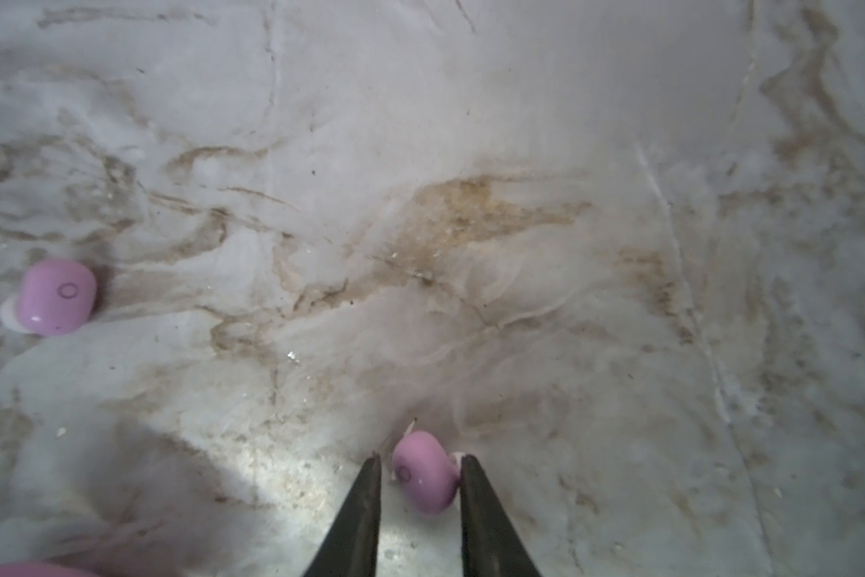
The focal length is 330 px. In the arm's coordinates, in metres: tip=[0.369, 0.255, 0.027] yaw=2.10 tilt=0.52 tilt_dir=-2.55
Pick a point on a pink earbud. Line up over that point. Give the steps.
Pink earbud: at (50, 307)
Going straight down, the gripper lands at: (416, 475)
Error right in the image ≈ -0.104 m
Error up in the image ≈ 0.046 m
Image right, in the arm's axes = (cos(yaw), sin(yaw)) = (cos(2.10), sin(2.10)) = (-0.505, 0.863)
Image up, in the arm's axes = (-sin(yaw), cos(yaw)) = (-0.863, -0.505)
Move = error right × image right + error up × image up = -0.104 × (-0.505, 0.863) + 0.046 × (-0.863, -0.505) = (0.013, -0.113) m
New position = tip + move = (0.369, 0.255) + (0.013, -0.113) = (0.382, 0.142) m
Length of the move = √(0.013² + (-0.113)²) = 0.114 m
Already lined up (within 0.02 m)? 0.114 ≥ 0.02, so no
